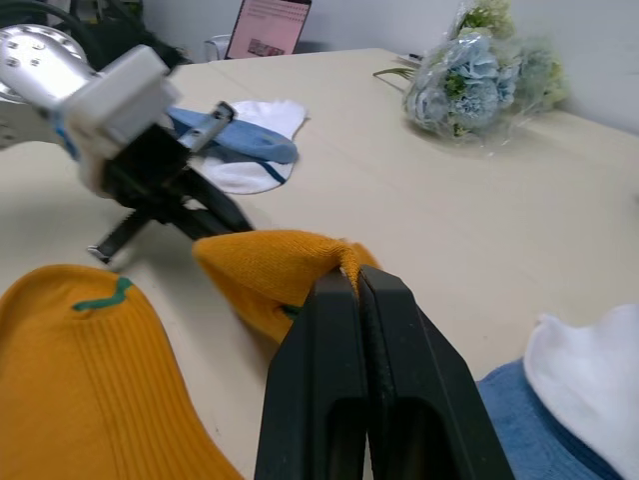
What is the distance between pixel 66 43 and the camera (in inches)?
9.05

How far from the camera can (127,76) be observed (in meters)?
0.160

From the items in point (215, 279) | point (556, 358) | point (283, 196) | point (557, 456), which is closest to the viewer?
point (215, 279)

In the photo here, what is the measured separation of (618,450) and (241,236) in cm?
18.7

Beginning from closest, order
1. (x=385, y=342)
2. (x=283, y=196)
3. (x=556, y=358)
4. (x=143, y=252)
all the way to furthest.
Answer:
(x=385, y=342) < (x=556, y=358) < (x=143, y=252) < (x=283, y=196)

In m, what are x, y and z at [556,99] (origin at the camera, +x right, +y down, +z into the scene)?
(0.348, -0.203, 0.567)

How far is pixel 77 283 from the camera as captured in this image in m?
0.219

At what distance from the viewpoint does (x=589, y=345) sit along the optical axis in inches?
8.39

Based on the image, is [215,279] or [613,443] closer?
[215,279]

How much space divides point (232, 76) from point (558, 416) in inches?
23.91

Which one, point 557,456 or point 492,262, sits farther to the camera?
point 492,262

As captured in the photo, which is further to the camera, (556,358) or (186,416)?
(556,358)

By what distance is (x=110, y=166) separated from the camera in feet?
0.650

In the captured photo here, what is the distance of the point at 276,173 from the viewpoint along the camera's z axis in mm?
357

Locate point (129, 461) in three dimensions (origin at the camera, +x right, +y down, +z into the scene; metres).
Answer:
(-0.074, 0.087, 0.151)

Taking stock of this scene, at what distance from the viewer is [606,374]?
199 millimetres

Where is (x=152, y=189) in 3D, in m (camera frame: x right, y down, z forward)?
(-0.089, -0.026, 0.208)

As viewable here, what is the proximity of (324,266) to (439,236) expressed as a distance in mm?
231

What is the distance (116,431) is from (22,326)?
8.3 centimetres

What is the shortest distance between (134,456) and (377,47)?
949mm

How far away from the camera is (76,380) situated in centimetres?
17.4

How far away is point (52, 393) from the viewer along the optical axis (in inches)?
6.65

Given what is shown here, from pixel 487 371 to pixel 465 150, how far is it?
0.310m
